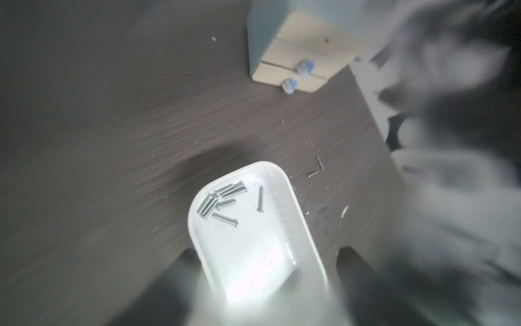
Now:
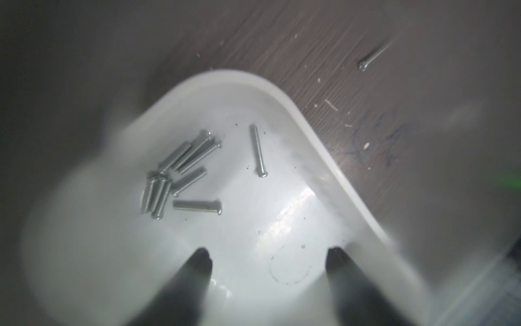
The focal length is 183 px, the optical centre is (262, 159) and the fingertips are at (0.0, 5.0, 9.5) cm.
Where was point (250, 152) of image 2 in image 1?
[257, 199]
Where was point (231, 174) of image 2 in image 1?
[247, 207]
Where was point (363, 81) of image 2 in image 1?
[308, 182]
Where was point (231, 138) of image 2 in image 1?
[250, 189]
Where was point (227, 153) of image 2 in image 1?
[247, 195]
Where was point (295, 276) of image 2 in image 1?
[263, 285]
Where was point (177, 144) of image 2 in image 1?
[227, 184]
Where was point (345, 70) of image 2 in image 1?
[302, 175]
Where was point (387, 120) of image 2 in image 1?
[317, 203]
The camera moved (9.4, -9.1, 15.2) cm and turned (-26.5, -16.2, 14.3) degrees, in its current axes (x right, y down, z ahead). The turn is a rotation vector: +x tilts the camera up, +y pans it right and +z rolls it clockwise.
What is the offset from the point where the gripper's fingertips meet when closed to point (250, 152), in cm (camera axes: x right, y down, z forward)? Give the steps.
Same point in image 1: (257, 199)
Lens distortion: small
Corrected for the turn = (257, 199) rotated by (26.5, 16.2, -14.3) degrees = (310, 106)
Disparity in x = 310 − 250 = 60 px
Pixels from centre = 310 − 262 = 48 px
Depth = (focal length × move right − pixels from centre × move ahead) ÷ disparity = (183 × 9.4 − 48 × 15.2) ÷ 60 = (1720.2 − 729.6) ÷ 60 = 990.6 ÷ 60 = 16.5 cm
Right of the camera = (x − centre x) × depth ÷ focal length = (250 − 262) × 16.5 ÷ 183 = -1.1 cm
Down from the camera = (y − centre y) × depth ÷ focal length = (152 − 159) × 16.5 ÷ 183 = -0.6 cm
From the fingertips = (right, down, depth) − fingertips = (-1.1, -0.6, 16.5) − (0.0, 5.0, 9.5) = (-1.1, -5.6, 7.0) cm
Would the fingertips close on that exact spot? no
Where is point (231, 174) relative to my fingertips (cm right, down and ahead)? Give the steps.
Same point in image 1: (247, 207)
Lens distortion: small
Corrected for the turn = (247, 207) rotated by (26.5, 16.2, -14.3) degrees = (301, 117)
Disparity in x = 301 − 231 = 70 px
Pixels from centre = 301 − 262 = 39 px
Depth = (focal length × move right − pixels from centre × move ahead) ÷ disparity = (183 × 9.4 − 39 × 15.2) ÷ 70 = (1720.2 − 592.8) ÷ 70 = 1127.4 ÷ 70 = 16.1 cm
Right of the camera = (x − centre x) × depth ÷ focal length = (231 − 262) × 16.1 ÷ 183 = -2.7 cm
Down from the camera = (y − centre y) × depth ÷ focal length = (174 − 159) × 16.1 ÷ 183 = 1.3 cm
From the fingertips = (right, down, depth) − fingertips = (-2.7, 1.3, 16.1) − (0.0, 5.0, 9.5) = (-2.7, -3.7, 6.6) cm
Would the fingertips close on that exact spot? no
